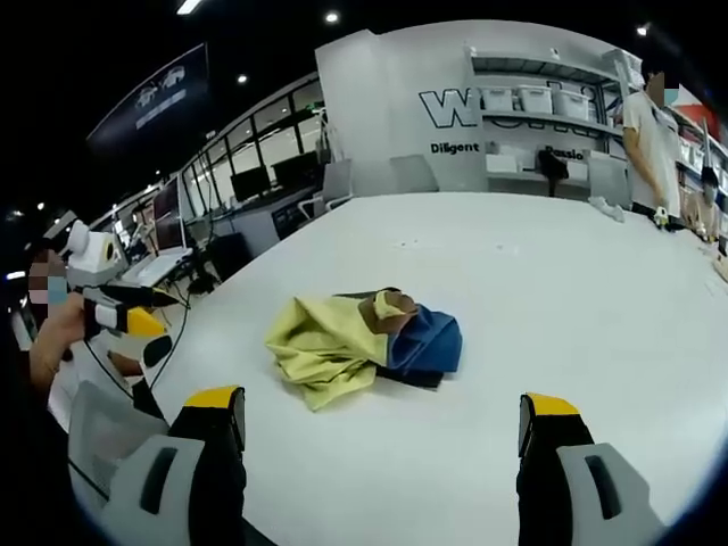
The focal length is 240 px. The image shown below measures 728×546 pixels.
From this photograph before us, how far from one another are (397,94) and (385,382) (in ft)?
9.418

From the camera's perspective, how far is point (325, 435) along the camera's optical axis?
21.4 centimetres

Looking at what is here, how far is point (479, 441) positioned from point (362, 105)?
296.0 cm

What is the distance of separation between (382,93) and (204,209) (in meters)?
5.112

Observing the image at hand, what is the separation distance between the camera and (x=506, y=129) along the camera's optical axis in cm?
185.8

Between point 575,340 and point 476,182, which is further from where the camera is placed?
point 476,182

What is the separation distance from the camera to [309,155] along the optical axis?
9.625 ft

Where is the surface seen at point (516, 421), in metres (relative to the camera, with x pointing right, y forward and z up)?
(0.140, 0.182, -0.138)

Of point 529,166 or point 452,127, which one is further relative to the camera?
point 452,127

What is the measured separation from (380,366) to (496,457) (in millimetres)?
172

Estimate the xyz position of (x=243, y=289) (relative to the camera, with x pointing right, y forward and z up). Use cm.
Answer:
(-34.2, 54.5, -1.4)

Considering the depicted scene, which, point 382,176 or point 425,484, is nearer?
point 425,484

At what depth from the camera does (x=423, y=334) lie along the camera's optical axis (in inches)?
9.99

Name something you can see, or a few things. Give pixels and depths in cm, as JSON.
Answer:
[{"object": "garment", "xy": [353, 345], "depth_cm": 25.1}]

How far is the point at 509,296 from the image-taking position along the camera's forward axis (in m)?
0.346

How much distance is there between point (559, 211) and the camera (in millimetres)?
649

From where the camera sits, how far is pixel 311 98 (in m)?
2.755

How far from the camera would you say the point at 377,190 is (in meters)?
2.675
